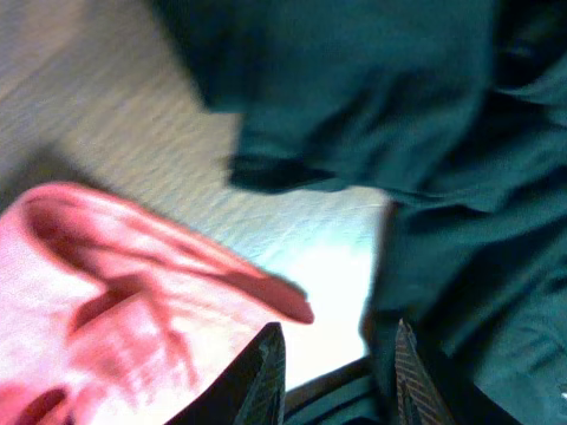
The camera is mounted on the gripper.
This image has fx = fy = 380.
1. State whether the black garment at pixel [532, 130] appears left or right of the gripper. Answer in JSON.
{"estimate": "right"}
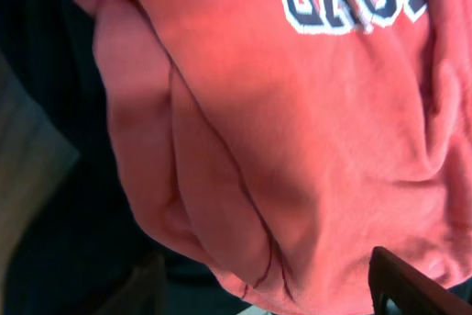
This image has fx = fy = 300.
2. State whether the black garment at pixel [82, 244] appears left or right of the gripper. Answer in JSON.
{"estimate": "left"}
